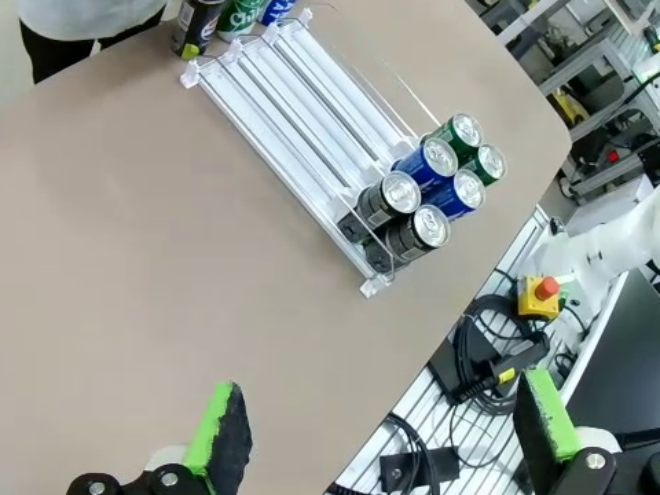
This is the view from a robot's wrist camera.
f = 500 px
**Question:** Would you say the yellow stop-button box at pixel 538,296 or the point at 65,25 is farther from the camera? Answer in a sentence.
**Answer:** Between the yellow stop-button box at pixel 538,296 and the point at 65,25, the more distant from the lens is the yellow stop-button box at pixel 538,296.

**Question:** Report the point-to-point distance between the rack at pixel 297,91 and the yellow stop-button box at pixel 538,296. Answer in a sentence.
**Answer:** The straight-line distance between the rack at pixel 297,91 and the yellow stop-button box at pixel 538,296 is 23.5 inches.

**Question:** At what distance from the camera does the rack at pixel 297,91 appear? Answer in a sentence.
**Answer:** The rack at pixel 297,91 lies at roughly 27.1 inches from the camera.

